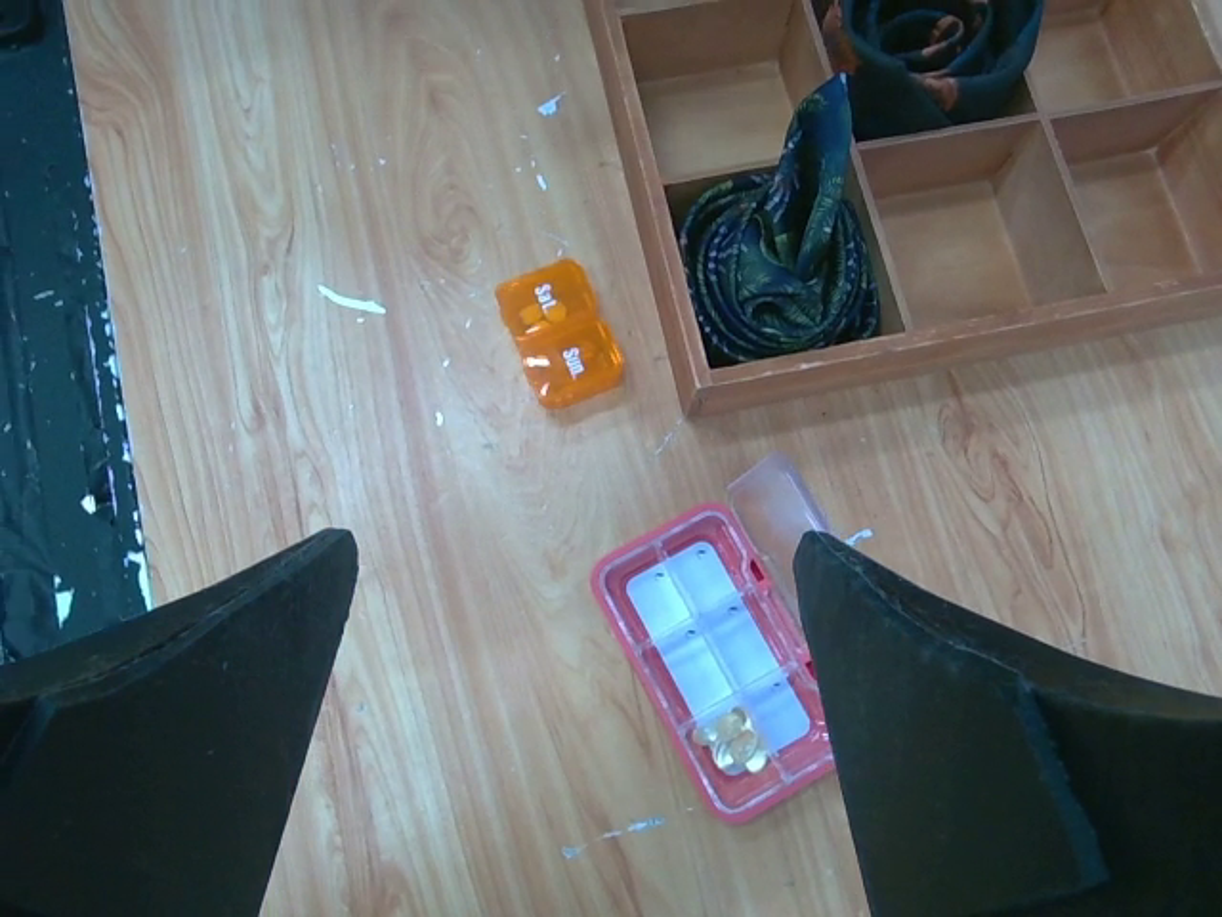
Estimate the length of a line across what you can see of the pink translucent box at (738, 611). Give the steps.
True size ≈ 11.3 cm
Edges: (687, 515), (825, 775)
Size in pixels = √((825 - 687)² + (775 - 515)²) = 294 px
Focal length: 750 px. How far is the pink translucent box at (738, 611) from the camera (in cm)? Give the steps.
Distance from the camera = focal length × true size / size in pixels = 750 × 11.3 / 294 = 28.8 cm
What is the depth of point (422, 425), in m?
0.33
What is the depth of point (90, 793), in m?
0.07
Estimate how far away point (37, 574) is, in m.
0.32
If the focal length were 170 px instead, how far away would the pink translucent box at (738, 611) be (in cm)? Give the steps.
Distance from the camera = focal length × true size / size in pixels = 170 × 11.3 / 294 = 6.5 cm
